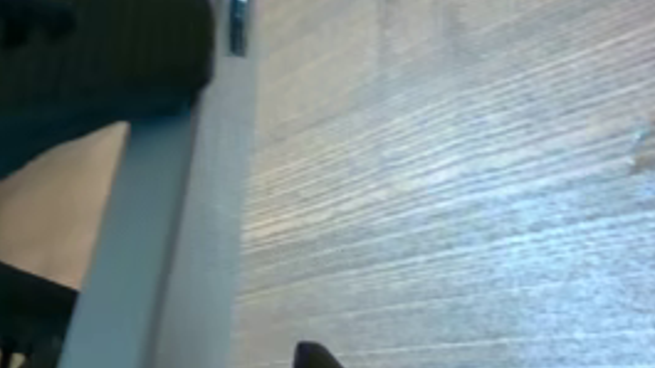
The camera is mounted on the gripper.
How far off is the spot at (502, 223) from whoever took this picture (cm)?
27.4 centimetres.
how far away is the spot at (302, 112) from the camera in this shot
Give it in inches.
14.8 inches.
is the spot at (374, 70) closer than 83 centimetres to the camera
Yes.
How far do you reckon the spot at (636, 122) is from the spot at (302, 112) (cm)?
16.5 centimetres.
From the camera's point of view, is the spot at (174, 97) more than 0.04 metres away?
Yes.
